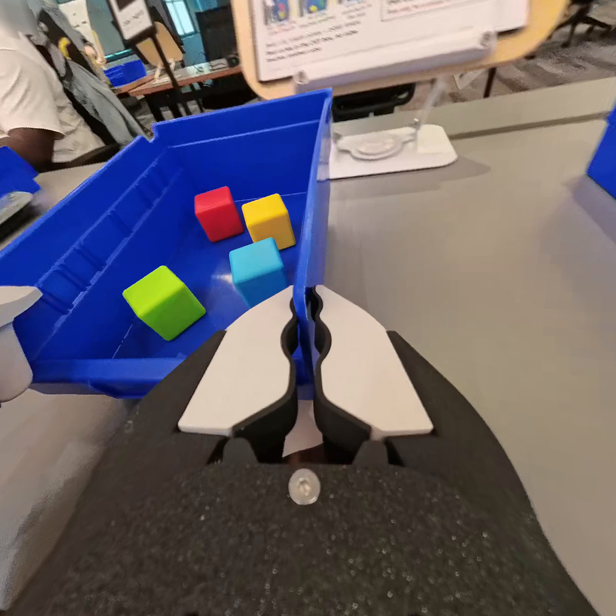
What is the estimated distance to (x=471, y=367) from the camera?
189 mm

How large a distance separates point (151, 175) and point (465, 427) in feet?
1.160

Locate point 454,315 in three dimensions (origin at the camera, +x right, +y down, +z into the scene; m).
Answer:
(0.124, 0.006, 0.219)

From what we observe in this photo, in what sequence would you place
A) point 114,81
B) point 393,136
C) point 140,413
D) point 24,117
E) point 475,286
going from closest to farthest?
point 140,413, point 475,286, point 393,136, point 24,117, point 114,81

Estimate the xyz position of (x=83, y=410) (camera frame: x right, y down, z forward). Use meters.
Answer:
(-0.193, 0.088, 0.223)

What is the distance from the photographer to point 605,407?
15.9 centimetres

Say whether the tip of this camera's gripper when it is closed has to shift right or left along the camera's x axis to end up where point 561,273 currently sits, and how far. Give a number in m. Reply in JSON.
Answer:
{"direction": "right", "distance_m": 0.222}

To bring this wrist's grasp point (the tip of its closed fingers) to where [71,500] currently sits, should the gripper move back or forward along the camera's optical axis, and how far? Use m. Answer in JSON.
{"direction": "forward", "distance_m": 0.035}

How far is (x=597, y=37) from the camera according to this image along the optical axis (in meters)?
2.889

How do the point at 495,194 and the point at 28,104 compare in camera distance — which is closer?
the point at 495,194

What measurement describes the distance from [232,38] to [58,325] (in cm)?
318.7

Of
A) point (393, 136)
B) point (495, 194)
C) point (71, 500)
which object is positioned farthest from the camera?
point (393, 136)

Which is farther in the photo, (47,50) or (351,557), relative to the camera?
(47,50)

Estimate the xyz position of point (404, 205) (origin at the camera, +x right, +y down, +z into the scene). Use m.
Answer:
(0.124, -0.131, 0.332)

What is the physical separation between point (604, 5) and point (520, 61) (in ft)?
5.755

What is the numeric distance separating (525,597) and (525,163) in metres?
0.463

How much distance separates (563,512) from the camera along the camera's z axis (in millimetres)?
134

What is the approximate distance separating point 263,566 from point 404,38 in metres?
0.423

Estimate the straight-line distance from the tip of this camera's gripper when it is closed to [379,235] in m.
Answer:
0.195

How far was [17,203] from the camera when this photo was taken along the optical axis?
1.740ft

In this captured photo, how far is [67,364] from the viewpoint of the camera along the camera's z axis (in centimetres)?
16.2

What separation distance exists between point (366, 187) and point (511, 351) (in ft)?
0.942

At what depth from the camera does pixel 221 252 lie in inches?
11.59

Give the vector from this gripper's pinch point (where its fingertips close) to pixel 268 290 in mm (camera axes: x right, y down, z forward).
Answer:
(-32, -5, 67)

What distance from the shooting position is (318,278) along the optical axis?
167 millimetres

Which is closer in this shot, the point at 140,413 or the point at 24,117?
the point at 140,413

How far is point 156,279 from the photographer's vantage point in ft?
0.706
